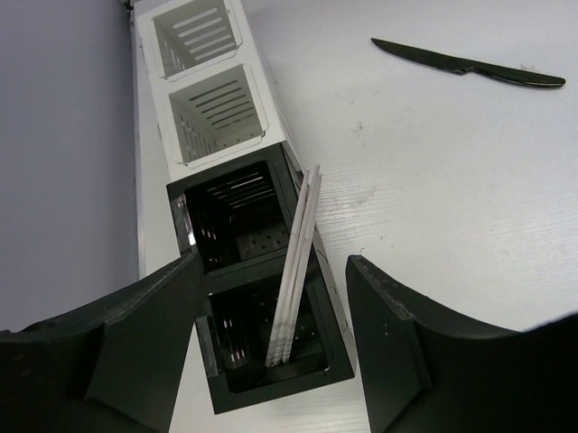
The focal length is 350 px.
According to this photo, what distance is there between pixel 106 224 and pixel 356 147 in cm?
31.8

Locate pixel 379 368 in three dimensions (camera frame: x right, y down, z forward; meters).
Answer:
(0.026, 0.041, 0.098)

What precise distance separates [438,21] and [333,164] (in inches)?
8.61

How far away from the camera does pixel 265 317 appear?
368 mm

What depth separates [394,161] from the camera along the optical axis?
398 millimetres

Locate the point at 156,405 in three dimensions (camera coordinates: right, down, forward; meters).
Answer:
(-0.037, 0.053, 0.101)

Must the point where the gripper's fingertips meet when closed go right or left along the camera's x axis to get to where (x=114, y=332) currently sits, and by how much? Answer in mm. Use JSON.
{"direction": "left", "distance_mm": 32}

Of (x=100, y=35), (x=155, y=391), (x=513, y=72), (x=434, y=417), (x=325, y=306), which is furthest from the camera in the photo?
(x=100, y=35)

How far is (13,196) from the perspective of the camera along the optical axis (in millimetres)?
317

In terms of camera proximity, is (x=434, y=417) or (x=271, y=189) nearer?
(x=434, y=417)

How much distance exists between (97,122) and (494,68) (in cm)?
48.5

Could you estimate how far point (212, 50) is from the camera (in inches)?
15.71

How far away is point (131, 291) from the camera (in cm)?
9.9

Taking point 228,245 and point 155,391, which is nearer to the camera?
point 155,391

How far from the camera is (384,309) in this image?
0.304 ft

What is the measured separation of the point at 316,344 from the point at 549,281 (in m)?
0.24

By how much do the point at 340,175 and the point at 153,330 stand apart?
336 millimetres

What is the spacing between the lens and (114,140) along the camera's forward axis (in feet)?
1.58

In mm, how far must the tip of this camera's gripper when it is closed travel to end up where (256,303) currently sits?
234

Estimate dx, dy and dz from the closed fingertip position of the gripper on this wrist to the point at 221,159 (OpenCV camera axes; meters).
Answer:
(-0.048, -0.069, 0.146)

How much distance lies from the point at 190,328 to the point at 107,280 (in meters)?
0.34

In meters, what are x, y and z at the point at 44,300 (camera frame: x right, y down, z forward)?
(-0.227, 0.074, 0.329)

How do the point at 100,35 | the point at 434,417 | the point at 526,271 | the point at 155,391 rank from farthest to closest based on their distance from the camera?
the point at 100,35 → the point at 526,271 → the point at 155,391 → the point at 434,417

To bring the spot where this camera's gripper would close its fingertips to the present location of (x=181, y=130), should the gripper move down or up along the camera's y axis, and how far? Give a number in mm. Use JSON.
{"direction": "up", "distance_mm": 101}

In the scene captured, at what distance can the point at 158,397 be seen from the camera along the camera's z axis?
0.10 meters

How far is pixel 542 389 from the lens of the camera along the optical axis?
41 millimetres

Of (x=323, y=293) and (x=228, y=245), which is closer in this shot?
(x=323, y=293)
